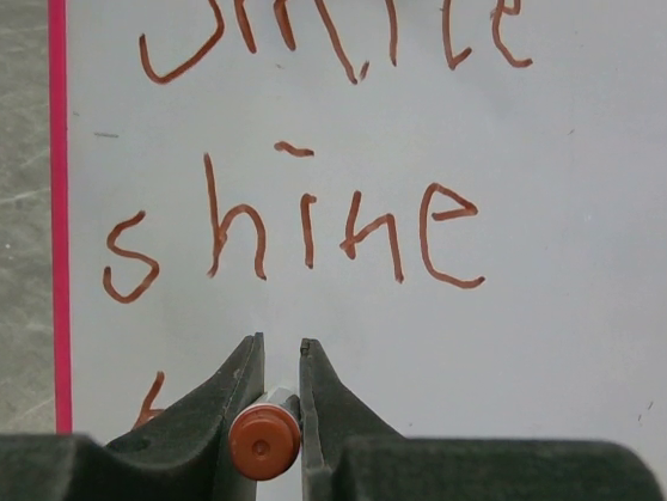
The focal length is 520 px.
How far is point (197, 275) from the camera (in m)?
0.21
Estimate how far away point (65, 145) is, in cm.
19.6
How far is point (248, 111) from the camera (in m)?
0.21
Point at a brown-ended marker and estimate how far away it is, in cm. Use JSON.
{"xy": [265, 425], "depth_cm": 8.3}
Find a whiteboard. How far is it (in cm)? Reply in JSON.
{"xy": [565, 142], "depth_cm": 22.9}
